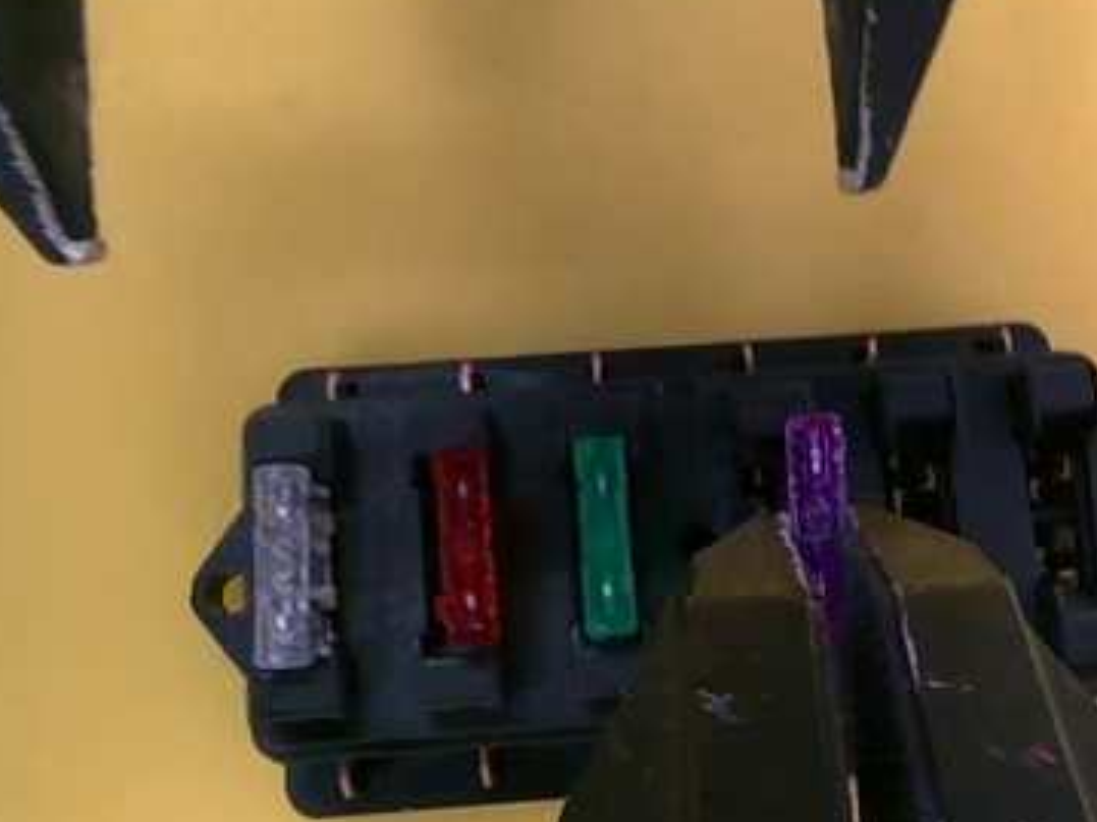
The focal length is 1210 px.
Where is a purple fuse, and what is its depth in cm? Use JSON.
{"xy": [817, 441], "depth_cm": 10.8}
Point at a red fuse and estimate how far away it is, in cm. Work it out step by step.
Pixel: (462, 511)
Edges: (463, 447), (468, 649)
Apparent size = sqrt((468 - 463)^2 + (649 - 447)^2) = 202 px
Real size ≈ 1.9 cm
Distance from the camera = focal length * real size / apparent size = 1210 * 1.9 / 202 = 11.4 cm
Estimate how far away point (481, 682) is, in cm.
11.5
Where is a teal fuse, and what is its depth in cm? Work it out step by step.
Pixel: (600, 450)
Edges: (598, 435), (612, 639)
Apparent size = sqrt((612 - 598)^2 + (639 - 435)^2) = 204 px
Real size ≈ 2.0 cm
Distance from the camera = focal length * real size / apparent size = 1210 * 2.0 / 204 = 11.9 cm
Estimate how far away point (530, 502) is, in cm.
12.1
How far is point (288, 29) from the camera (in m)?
0.149
